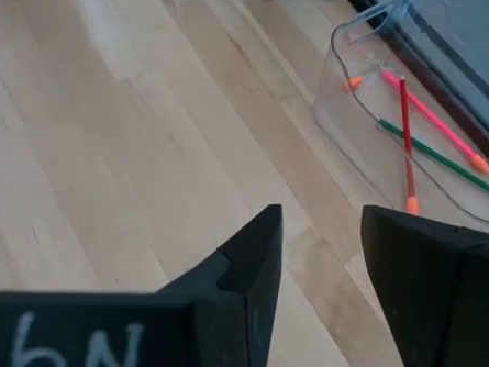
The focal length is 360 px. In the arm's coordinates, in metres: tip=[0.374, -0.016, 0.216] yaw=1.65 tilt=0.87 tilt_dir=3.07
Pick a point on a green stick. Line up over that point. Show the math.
Green stick: pixel (388, 125)
Spot straight below the gripper: (253, 314)
Offset right in the picture ≈ 0.148 m
Offset up in the picture ≈ 0.211 m
Picture right, in the arm's axes = (cos(yaw), sin(yaw)) = (cos(1.65), sin(1.65)) = (-0.079, 0.997)
Picture up, in the arm's axes = (-sin(yaw), cos(yaw)) = (-0.997, -0.079)
Move = offset right · picture right + offset up · picture up = 0.148 · (-0.079, 0.997) + 0.211 · (-0.997, -0.079) = (-0.222, 0.131) m
New position = tip + move = (0.374, -0.016) + (-0.222, 0.131) = (0.152, 0.115) m
Length of the move = √((-0.222)² + 0.131²) = 0.258 m
Lined up before the move (within 0.02 m)? 0.258 ≥ 0.02, so no
